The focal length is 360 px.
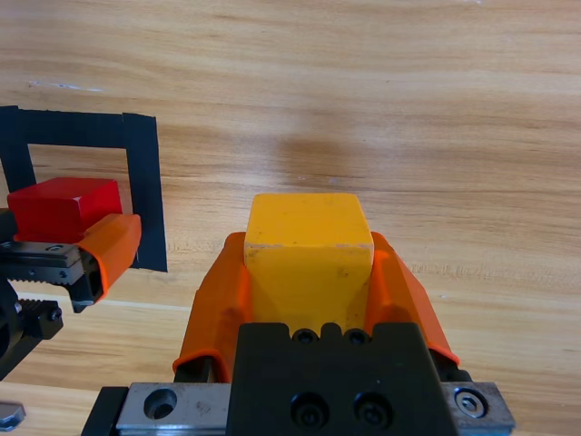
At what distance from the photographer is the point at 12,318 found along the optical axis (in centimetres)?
14.4

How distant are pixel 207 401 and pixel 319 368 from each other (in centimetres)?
2.4

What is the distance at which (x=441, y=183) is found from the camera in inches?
8.19

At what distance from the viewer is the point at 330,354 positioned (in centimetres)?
7.2

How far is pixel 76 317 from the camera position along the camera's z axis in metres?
0.263

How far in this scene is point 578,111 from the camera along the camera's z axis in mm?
188

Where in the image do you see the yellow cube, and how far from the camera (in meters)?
[309,241], 0.114 meters

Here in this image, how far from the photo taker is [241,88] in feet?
0.640

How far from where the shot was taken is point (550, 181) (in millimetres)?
204

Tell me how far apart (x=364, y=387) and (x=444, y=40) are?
18.1cm

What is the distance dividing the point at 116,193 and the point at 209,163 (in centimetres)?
6.2

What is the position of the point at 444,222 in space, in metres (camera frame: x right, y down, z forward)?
(0.094, -0.002, 0.217)

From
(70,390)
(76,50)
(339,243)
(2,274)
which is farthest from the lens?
(70,390)

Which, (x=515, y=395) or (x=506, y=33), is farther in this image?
(x=515, y=395)

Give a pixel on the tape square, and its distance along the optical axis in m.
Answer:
[145, 181], 0.219 m

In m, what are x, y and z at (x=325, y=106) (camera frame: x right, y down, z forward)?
(0.019, -0.065, 0.196)

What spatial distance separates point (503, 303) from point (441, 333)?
18.0 cm

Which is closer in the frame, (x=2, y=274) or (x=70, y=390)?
(x=2, y=274)

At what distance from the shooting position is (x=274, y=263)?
0.375 ft
